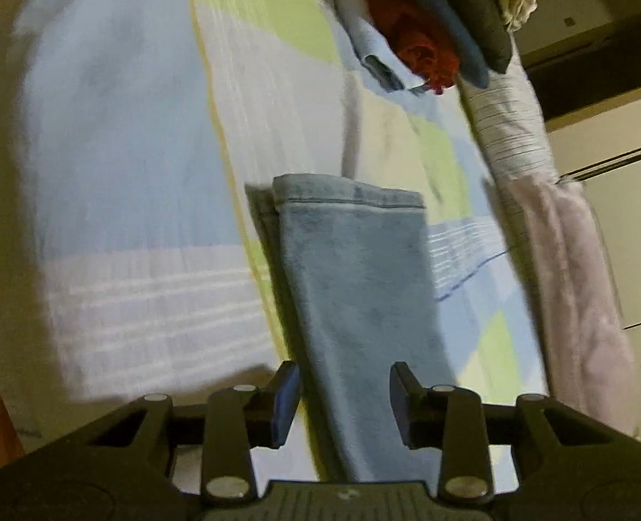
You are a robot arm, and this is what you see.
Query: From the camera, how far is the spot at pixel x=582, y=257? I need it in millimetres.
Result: 663 mm
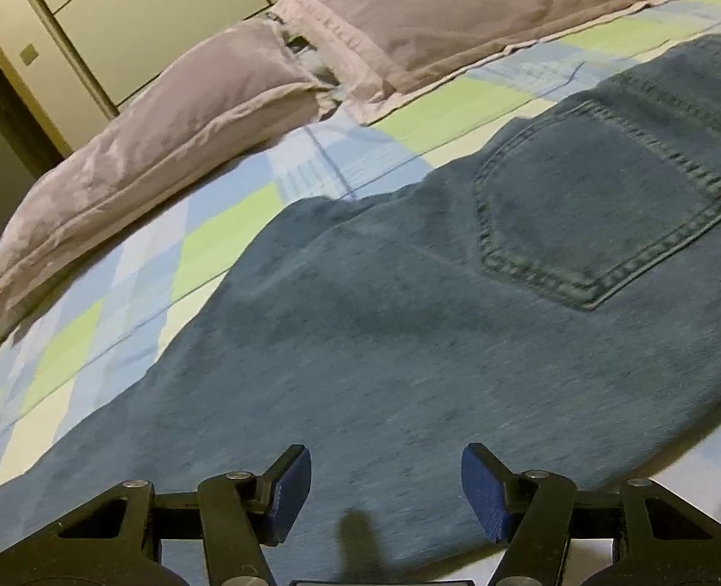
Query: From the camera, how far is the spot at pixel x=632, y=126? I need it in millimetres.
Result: 223 mm
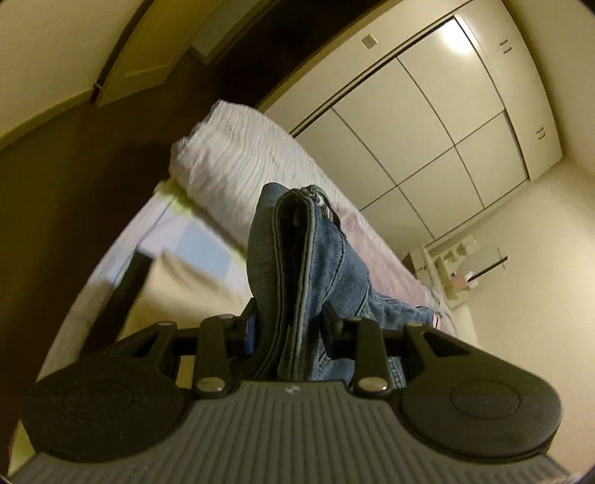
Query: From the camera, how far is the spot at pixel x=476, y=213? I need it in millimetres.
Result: 2394 mm
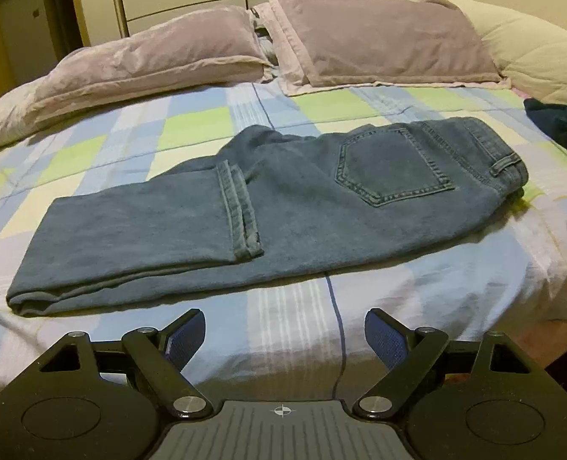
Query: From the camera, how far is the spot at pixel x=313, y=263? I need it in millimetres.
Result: 282 mm
